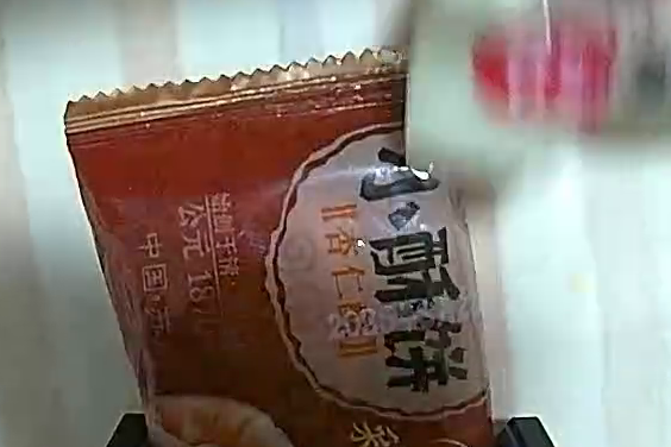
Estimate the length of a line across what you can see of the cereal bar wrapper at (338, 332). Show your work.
True span ≈ 5.0 cm
Opposite edges: (133, 364), (476, 311)
Apparent span = √((476 - 133)² + (364 - 311)²) = 347 px
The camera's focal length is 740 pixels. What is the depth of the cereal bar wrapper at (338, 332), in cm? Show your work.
Depth = focal length × true span / apparent span = 740 × 5.0 / 347 = 10.7 cm
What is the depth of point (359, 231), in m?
0.100
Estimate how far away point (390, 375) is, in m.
0.101
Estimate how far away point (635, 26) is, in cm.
10.2
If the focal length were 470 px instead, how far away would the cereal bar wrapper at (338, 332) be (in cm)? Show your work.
Depth = focal length × true span / apparent span = 470 × 5.0 / 347 = 6.8 cm
